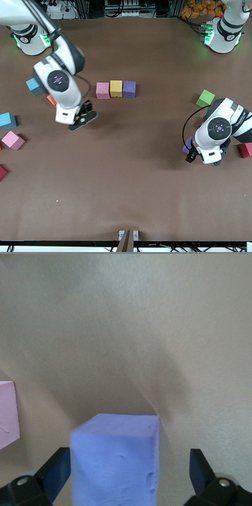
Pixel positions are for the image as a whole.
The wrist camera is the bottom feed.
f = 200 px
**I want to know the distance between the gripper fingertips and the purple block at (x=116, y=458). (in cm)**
2.6 cm.

